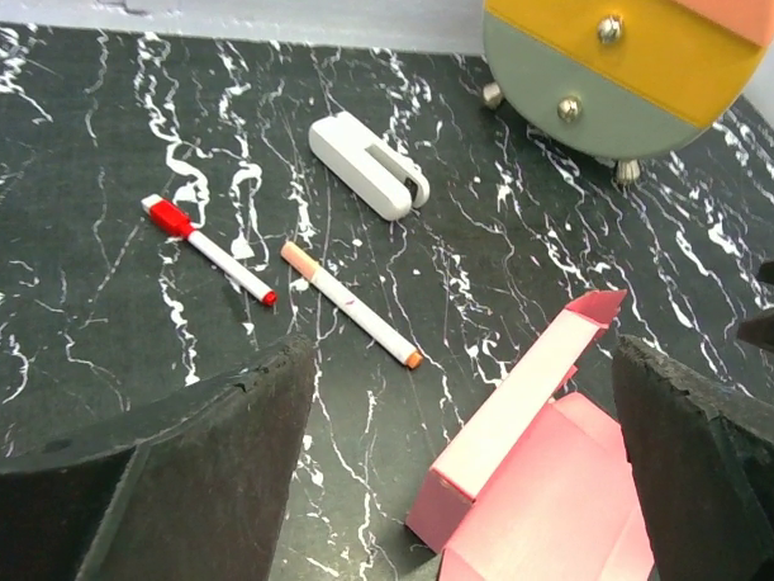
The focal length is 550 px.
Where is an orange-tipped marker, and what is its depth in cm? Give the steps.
Position in the image: (399, 346)
Edge pixels: (284, 245), (419, 364)
Span in pixels = √((419 − 284)² + (364 − 245)²) = 180 px
True span ≈ 12.3 cm
Distance = focal length × true span ÷ span in pixels = 550 × 12.3 ÷ 180 = 37.6 cm
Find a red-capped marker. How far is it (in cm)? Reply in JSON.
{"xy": [172, 220], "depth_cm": 35.6}
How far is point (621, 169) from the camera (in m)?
0.536
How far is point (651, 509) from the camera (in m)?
0.117
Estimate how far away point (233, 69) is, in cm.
48.3
